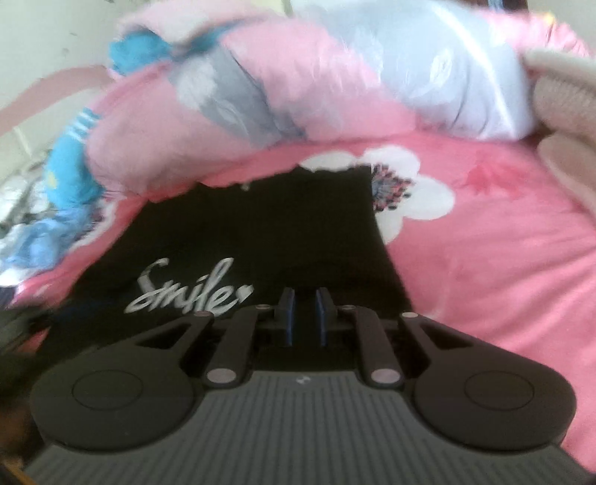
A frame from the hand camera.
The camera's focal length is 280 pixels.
The depth of the point at <89, 302> is 29.7 centimetres.
The depth of the point at <427, 273> is 23.6 centimetres.
The depth of the point at <317, 156> is 47.3 centimetres.
The depth of the point at <399, 311> is 19.9 centimetres.
The depth of the point at <206, 186> is 48.9 centimetres.
The depth of the point at <515, 112> is 32.9 centimetres.
Between the point at <317, 156> and the point at <89, 302>, the distance is 43.5 centimetres.
